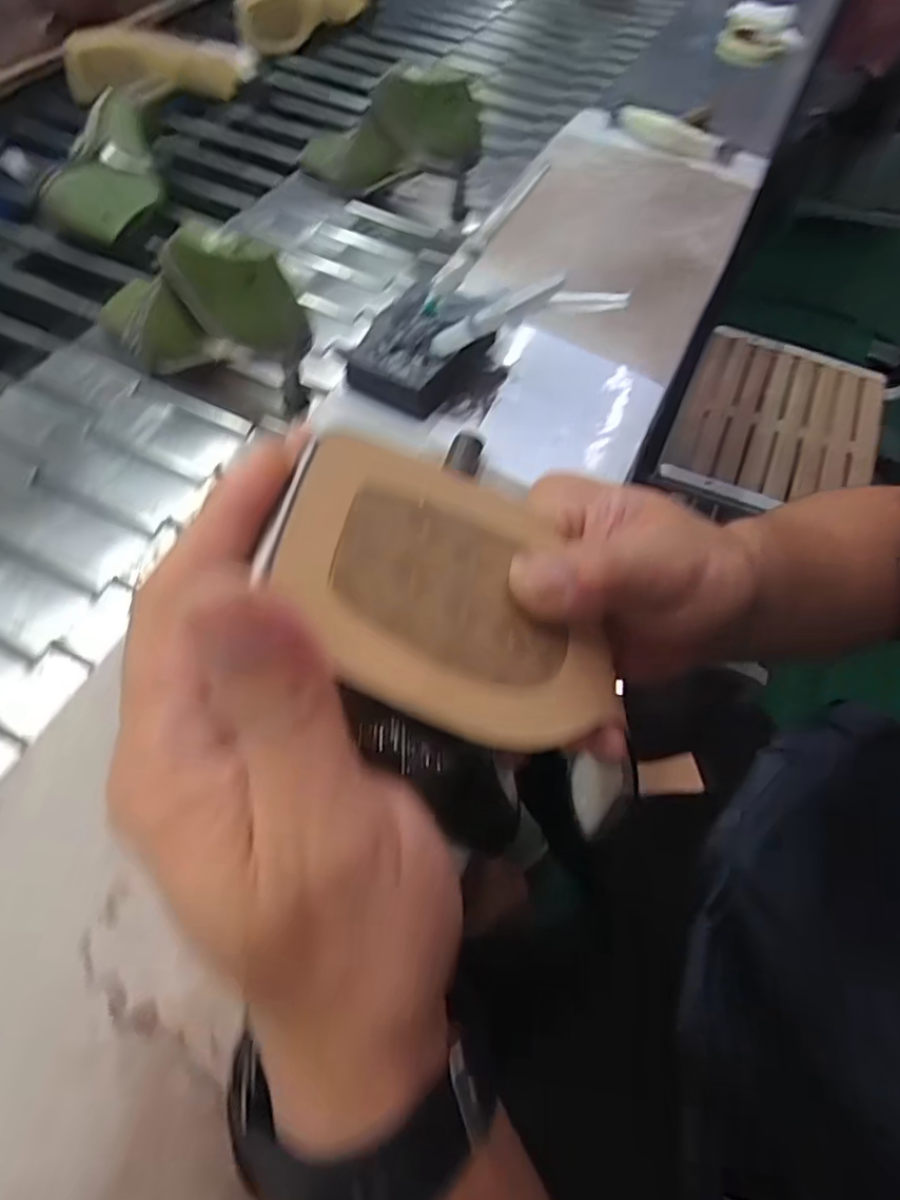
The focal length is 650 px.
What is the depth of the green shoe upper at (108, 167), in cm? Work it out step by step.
Opposite edges: (163, 93), (71, 235)
Real size ≈ 19.6 cm
Apparent size = sqrt((163 - 71)^2 + (235 - 93)^2) = 169 px
Depth = focal length * real size / apparent size = 650 * 19.6 / 169 = 75.4 cm
